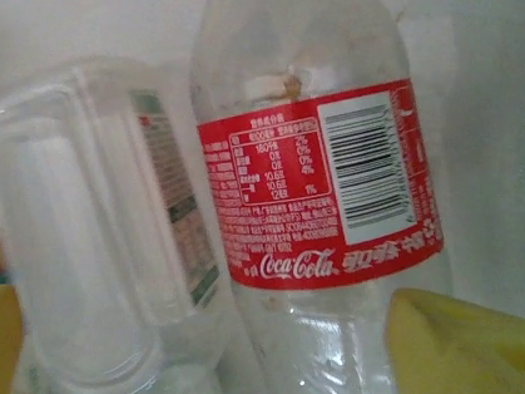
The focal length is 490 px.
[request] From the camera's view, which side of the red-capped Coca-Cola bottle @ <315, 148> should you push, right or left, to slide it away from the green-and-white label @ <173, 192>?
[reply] Left
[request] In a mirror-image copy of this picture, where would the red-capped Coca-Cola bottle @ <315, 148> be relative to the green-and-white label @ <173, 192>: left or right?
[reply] Left
